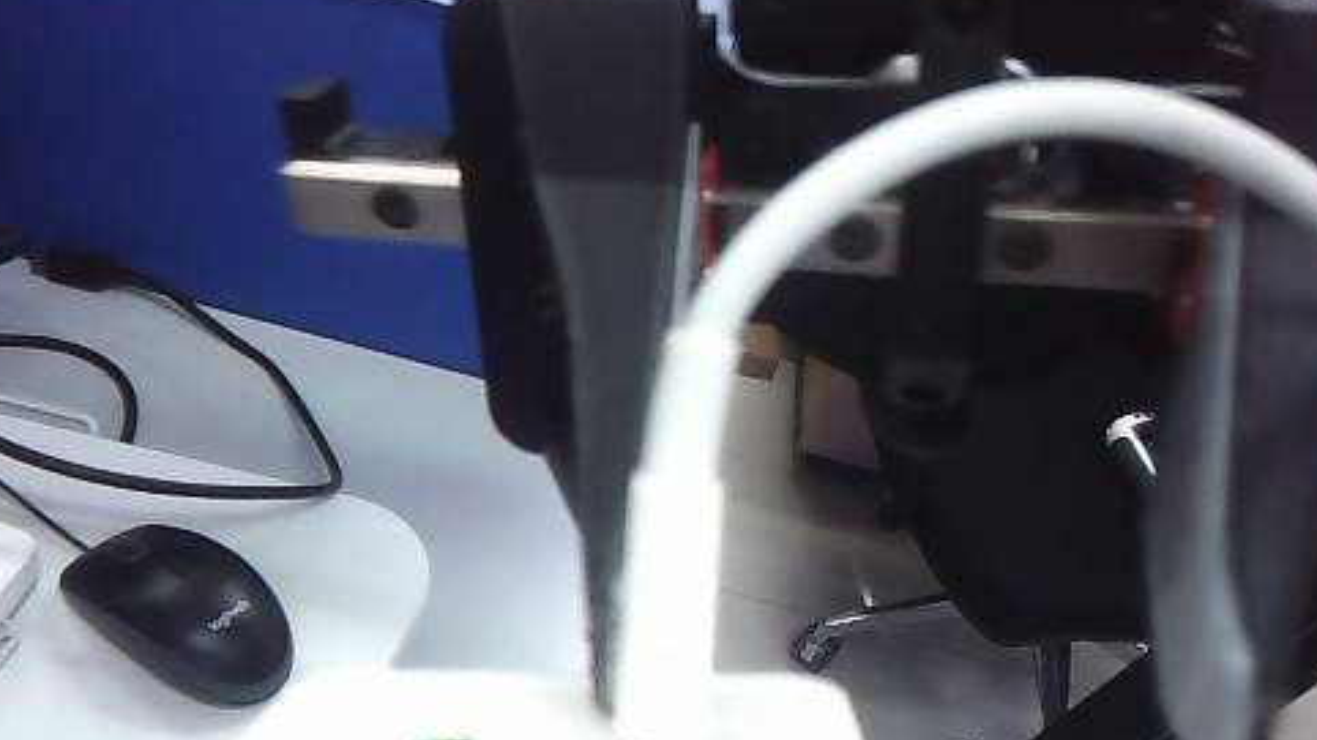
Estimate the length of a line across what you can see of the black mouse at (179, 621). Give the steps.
Actual span ≈ 6.0 cm
Endpoints: (142, 665), (236, 556)
Apparent span = √((236 − 142)² + (665 − 556)²) = 144 px
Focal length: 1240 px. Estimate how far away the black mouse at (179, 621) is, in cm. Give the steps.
Distance from the camera = focal length × actual span ÷ apparent span = 1240 × 6.0 ÷ 144 = 51.7 cm
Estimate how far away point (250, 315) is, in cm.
79.6
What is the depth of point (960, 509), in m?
1.37
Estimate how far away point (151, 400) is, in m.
0.72
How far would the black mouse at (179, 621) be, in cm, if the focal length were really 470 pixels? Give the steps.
Distance from the camera = focal length × actual span ÷ apparent span = 470 × 6.0 ÷ 144 = 19.6 cm
